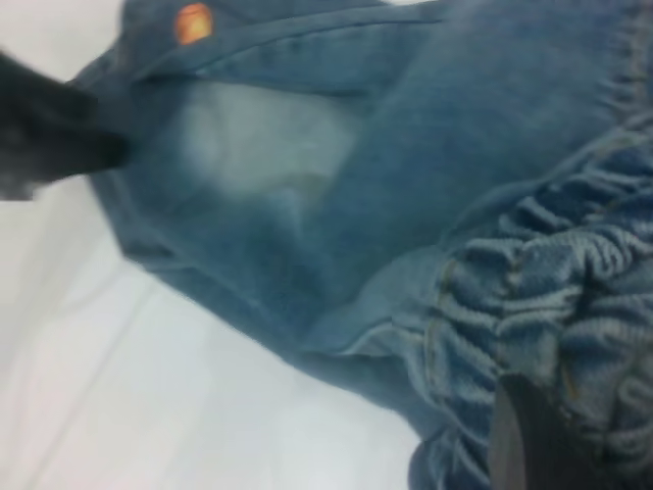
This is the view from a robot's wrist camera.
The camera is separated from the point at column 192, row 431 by 37.3 cm.
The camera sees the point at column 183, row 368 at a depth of 38.7 cm.
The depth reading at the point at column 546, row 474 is 8.7 cm.
